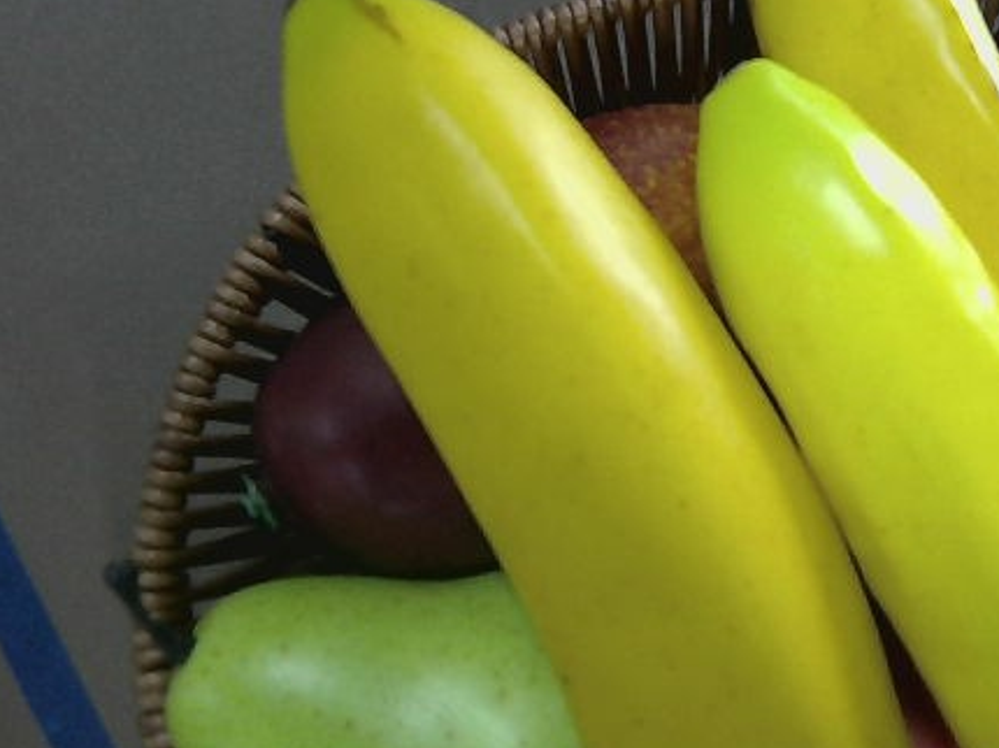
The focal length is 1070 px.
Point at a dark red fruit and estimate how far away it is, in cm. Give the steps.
Location: (354, 468)
Endpoints: (285, 354), (412, 576)
Apparent size = sqrt((412 - 285)^2 + (576 - 354)^2) = 256 px
Physical size ≈ 4.1 cm
Distance = focal length * physical size / apparent size = 1070 * 4.1 / 256 = 17.1 cm
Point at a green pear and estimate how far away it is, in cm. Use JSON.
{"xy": [354, 714], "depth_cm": 15.4}
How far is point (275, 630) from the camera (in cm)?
15.9
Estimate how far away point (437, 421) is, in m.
0.135
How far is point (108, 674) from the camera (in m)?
0.211
